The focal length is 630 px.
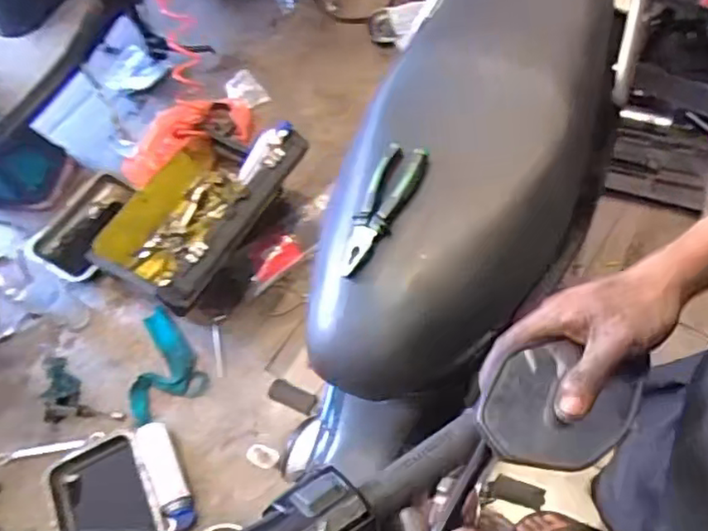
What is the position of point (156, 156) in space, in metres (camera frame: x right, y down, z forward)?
(-0.638, -0.357, 2.247)

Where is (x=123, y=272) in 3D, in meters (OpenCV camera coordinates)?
(-0.592, 0.022, 1.774)

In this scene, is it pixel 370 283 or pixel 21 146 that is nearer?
pixel 370 283

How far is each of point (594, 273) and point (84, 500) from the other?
4.568ft

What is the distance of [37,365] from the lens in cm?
184.6

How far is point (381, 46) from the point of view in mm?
2224

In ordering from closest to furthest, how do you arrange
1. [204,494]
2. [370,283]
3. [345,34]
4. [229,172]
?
[370,283]
[204,494]
[229,172]
[345,34]

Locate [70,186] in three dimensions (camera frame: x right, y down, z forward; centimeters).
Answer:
(-88.7, -24.5, 220.1)

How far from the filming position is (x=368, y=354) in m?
0.730

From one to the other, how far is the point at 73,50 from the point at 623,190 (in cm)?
168.6

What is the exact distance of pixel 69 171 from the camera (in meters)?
2.262

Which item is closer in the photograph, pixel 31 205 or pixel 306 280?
pixel 306 280

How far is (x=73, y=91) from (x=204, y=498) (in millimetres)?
1375

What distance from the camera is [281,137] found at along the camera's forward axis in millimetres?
1553

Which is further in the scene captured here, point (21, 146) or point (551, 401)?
point (21, 146)

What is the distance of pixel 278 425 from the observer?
1.580 meters

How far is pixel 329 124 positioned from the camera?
1.994 m

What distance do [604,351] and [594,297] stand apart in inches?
1.48

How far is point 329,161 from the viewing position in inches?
77.94

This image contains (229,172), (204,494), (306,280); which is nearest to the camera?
(204,494)

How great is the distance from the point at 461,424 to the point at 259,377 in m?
1.211

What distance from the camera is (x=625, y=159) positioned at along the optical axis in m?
1.666

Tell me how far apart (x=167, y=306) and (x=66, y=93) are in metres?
0.889
